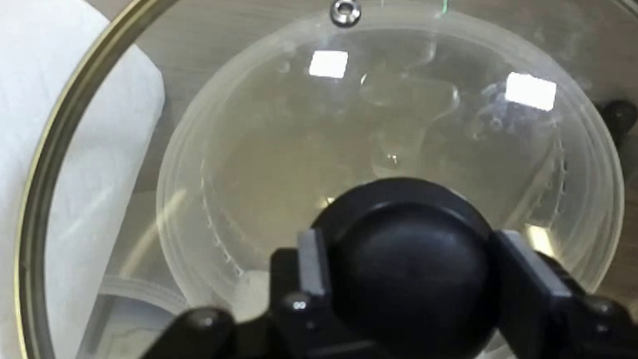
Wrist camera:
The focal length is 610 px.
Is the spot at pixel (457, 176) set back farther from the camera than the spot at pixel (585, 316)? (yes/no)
Yes
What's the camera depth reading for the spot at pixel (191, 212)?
247 mm
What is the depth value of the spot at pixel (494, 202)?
234 mm
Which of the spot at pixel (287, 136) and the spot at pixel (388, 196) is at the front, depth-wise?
The spot at pixel (388, 196)
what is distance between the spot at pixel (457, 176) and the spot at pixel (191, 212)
106 mm
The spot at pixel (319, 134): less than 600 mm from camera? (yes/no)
Yes
